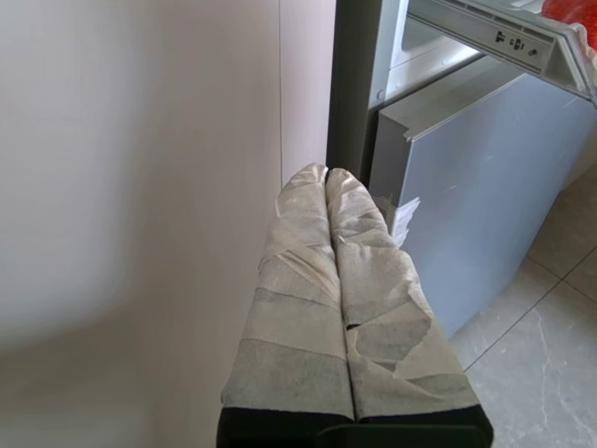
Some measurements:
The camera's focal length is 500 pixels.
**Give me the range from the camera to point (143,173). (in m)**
0.403 m.

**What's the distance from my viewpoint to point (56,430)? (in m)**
0.528 m.

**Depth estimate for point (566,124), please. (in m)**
0.834 m.

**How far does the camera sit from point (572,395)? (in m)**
1.184 m.

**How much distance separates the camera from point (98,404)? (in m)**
0.557 m.

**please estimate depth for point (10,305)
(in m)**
0.388 m.

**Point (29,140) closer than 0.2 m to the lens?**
No.

